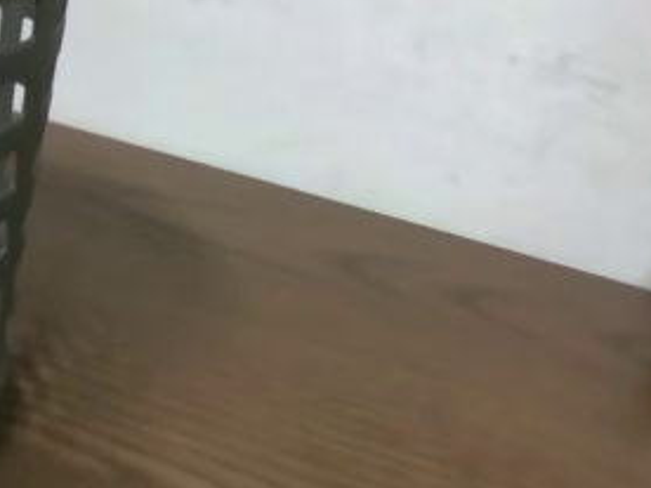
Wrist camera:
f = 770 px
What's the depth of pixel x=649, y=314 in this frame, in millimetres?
around 583 millimetres
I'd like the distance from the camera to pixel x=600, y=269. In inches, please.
around 24.7 inches
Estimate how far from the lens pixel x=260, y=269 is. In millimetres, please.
around 505 millimetres
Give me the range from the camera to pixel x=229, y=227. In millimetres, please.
around 550 millimetres
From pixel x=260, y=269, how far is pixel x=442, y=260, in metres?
around 0.153 metres
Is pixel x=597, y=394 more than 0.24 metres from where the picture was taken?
yes
